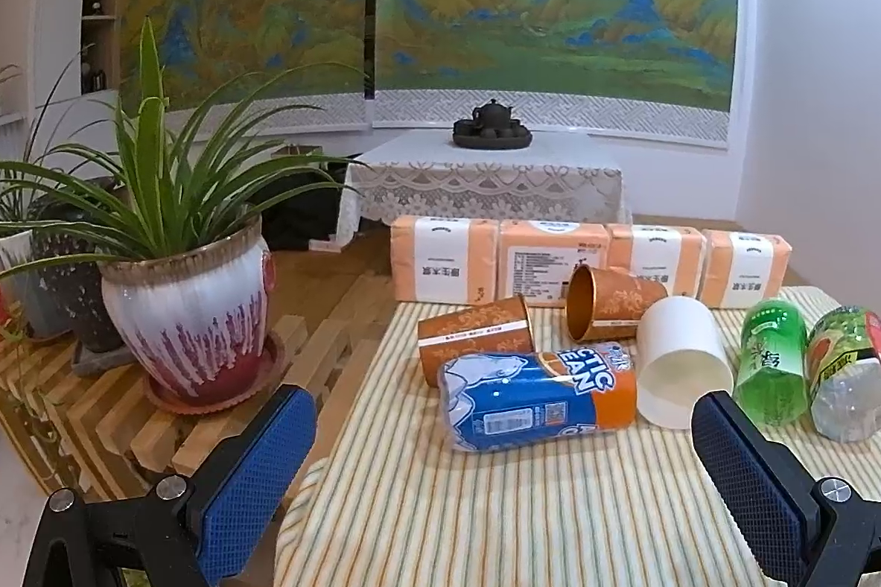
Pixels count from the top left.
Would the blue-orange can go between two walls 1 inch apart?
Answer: No
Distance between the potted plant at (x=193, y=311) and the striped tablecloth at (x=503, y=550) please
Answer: 10.3 inches
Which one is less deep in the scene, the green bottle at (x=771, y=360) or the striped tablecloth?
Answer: The striped tablecloth
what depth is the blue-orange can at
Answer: 10.9 inches
